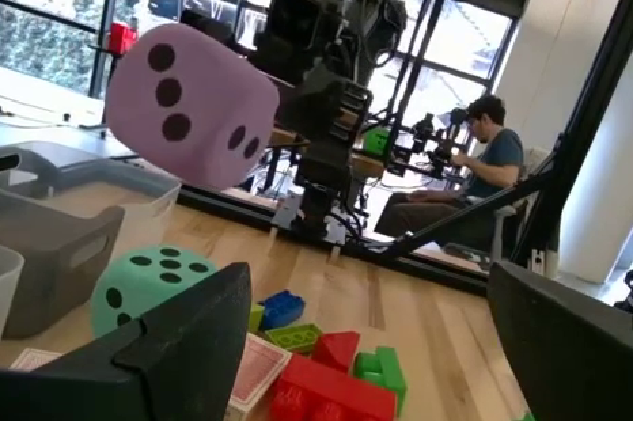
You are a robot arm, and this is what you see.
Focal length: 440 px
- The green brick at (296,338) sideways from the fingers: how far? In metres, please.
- Approximately 0.051 metres to the left.
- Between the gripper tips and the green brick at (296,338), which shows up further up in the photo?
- In the photo, the gripper tips appear further up.
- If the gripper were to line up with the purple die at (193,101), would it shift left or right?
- Left, judging by the image.
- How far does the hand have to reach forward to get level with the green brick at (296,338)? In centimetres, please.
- Roughly 26.3 centimetres ahead of the tips.
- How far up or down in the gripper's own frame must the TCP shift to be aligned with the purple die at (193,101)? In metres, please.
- It's 0.024 metres up in the gripper's frame.
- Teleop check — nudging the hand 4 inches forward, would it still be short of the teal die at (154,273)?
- yes
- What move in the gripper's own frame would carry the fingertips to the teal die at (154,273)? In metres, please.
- It's 0.155 metres to the left, 0.113 metres down and 0.209 metres forward in the gripper's frame.
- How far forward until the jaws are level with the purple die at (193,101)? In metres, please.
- Around 0.173 metres forward.
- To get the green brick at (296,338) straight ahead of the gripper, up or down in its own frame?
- Go down.
